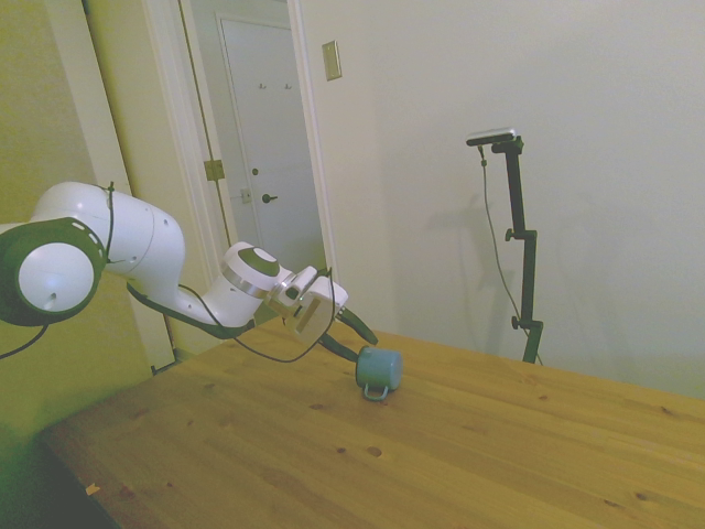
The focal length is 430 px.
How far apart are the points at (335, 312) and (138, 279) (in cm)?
36.8
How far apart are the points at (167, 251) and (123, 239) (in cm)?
6.4
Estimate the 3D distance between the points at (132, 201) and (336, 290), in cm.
39.3
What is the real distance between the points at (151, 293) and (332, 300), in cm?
31.9
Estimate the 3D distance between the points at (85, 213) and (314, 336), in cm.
52.2
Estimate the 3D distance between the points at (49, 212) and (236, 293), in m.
0.333
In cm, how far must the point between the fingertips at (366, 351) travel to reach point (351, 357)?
4.3
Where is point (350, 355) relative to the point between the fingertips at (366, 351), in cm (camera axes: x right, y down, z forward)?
-3.2, 1.5, 2.6
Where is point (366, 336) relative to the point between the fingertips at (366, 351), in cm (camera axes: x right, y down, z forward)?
-0.1, -3.7, -4.2
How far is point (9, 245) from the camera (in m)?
0.404
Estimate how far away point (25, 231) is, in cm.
41.8
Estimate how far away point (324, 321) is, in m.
0.880
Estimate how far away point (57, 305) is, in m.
0.434
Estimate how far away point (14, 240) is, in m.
0.408
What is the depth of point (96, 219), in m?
0.523
